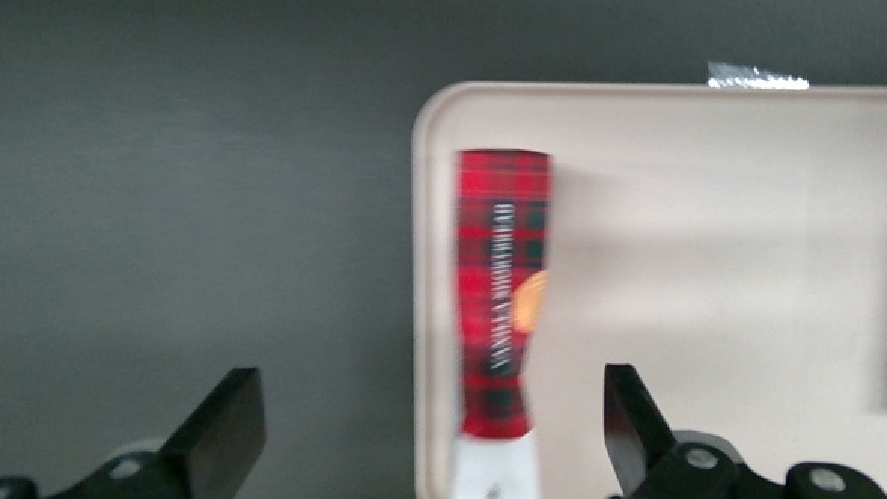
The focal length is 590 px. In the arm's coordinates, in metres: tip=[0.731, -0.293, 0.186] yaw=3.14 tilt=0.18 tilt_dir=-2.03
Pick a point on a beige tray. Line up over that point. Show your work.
Beige tray: pixel (741, 246)
Where the gripper would land: (425, 273)
Error right in the image ≈ 0.193 m
Error up in the image ≈ 0.010 m
Image right, in the arm's axes = (cos(yaw), sin(yaw)) = (cos(3.14), sin(3.14)) = (-1.000, 0.002)
Image up, in the arm's axes = (-sin(yaw), cos(yaw)) = (-0.002, -1.000)
Move = error right · image right + error up · image up = 0.193 · (-1.000, 0.002) + 0.010 · (-0.002, -1.000) = (-0.193, -0.010) m
Goal = tip + move = (0.731, -0.293) + (-0.193, -0.010) = (0.538, -0.303) m
Length of the move = √((-0.193)² + (-0.010)²) = 0.193 m
Lined up already (within 0.02 m)? 0.193 ≥ 0.02, so no
